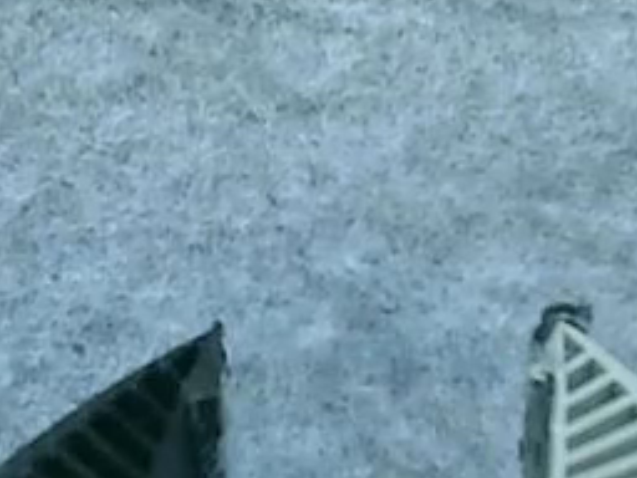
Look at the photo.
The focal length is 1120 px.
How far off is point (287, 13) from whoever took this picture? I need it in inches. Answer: Roughly 6.2 inches.
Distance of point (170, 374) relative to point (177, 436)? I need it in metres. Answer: About 0.008 metres.
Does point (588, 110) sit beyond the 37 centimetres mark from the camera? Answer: nope
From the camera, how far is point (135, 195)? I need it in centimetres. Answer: Approximately 15.6 centimetres.
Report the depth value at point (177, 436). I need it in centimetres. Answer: The camera is 12.0 centimetres from point (177, 436).
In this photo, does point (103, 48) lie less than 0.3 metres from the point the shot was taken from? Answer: yep
